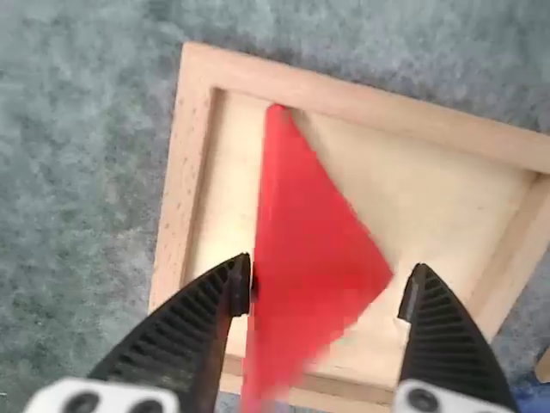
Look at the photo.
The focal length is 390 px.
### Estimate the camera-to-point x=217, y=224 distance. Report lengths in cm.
~12.7 centimeters

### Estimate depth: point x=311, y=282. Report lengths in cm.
~12.3 centimeters

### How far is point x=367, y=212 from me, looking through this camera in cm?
~12.6 centimeters

